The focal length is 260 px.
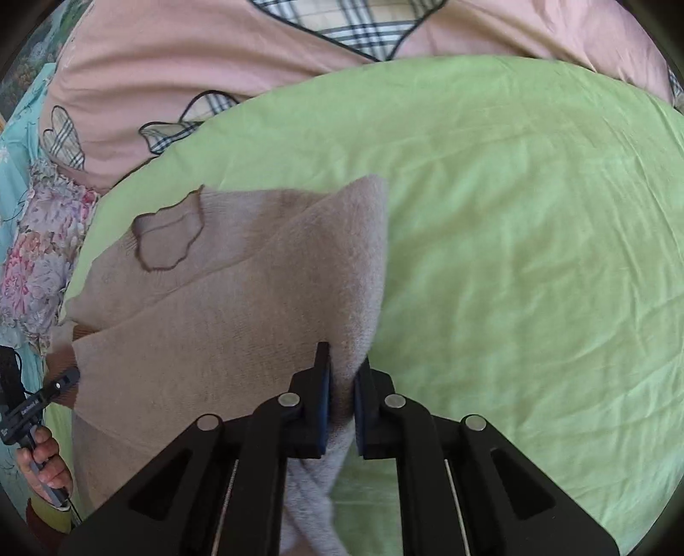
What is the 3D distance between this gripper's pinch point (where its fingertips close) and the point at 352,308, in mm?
27

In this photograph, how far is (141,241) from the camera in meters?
0.26

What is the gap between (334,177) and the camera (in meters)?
0.21

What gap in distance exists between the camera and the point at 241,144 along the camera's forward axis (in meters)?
0.26

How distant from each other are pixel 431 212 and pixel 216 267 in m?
0.17

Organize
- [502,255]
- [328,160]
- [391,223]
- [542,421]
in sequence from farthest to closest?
[328,160] > [391,223] > [502,255] > [542,421]

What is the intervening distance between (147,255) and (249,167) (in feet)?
0.51

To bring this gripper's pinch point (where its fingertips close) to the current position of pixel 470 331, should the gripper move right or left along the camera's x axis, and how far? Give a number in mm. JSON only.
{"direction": "right", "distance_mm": 73}

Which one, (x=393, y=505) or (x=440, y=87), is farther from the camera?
(x=440, y=87)

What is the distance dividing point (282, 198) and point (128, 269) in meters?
0.23

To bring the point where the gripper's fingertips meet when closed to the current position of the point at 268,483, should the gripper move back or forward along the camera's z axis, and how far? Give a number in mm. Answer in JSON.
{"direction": "back", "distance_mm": 83}

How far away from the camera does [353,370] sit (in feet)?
0.35

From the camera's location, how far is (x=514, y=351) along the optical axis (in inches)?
4.61

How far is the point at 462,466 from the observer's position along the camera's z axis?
57 millimetres

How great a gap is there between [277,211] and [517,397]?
8.26 inches

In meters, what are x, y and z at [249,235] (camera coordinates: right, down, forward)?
(-0.071, -0.039, 0.202)

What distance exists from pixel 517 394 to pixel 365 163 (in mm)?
197

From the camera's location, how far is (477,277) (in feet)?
0.46

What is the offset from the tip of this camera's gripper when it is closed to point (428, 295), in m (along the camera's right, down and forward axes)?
(0.053, -0.029, 0.020)

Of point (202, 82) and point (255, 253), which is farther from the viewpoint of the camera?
point (202, 82)

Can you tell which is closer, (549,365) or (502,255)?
(549,365)

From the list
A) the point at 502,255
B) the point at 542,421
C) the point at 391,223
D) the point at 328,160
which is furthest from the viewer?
the point at 328,160

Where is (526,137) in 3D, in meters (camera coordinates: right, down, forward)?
(0.157, -0.122, 0.152)

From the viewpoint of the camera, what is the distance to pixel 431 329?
0.14 meters

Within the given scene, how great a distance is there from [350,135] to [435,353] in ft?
0.64

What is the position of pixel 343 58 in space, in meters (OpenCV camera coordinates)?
(0.006, -0.262, 0.223)

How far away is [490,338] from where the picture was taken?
0.412 ft
